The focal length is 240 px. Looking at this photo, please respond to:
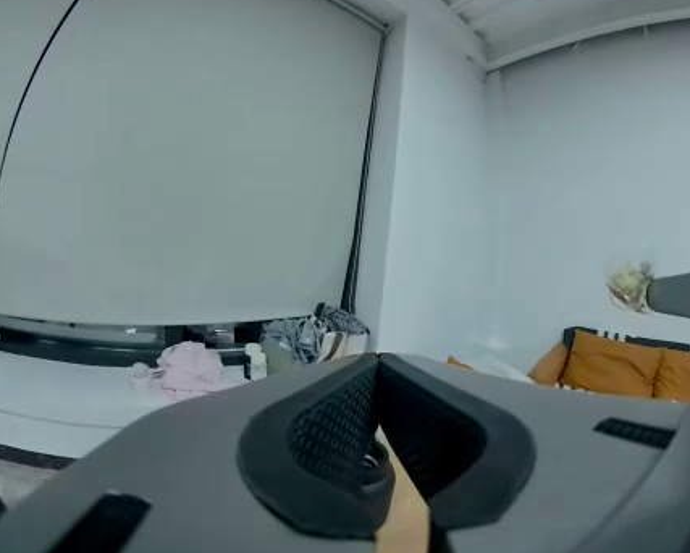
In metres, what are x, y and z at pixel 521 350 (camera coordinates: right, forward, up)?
(1.066, 1.279, -0.497)

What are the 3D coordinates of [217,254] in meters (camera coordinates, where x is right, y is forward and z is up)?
(-0.484, 0.889, 0.072)

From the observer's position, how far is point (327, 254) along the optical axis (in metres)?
1.157

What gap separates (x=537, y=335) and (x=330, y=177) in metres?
1.475

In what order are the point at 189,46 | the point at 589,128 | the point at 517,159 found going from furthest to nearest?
the point at 517,159, the point at 589,128, the point at 189,46

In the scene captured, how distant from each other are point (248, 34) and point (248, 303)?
114.1 cm

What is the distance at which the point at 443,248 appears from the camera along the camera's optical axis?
4.075 feet

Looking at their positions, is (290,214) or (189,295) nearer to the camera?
(189,295)

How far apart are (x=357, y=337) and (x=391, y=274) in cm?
31.5

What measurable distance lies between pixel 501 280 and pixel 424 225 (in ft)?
2.389

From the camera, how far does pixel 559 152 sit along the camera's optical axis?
976mm

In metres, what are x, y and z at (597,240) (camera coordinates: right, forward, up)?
(1.312, 0.876, 0.140)

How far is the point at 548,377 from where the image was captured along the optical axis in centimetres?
83.8

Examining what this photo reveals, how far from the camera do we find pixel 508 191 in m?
1.300

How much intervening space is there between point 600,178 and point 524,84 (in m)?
0.853

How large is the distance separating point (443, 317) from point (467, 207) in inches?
26.65

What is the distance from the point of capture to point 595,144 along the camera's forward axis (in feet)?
2.588

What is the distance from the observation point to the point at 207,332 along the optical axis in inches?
42.92

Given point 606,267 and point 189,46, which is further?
point 606,267

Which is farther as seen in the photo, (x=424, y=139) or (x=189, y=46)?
(x=424, y=139)

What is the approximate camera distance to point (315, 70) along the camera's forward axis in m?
0.913

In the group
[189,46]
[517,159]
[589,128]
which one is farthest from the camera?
[517,159]

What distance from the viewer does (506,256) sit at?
135.4cm
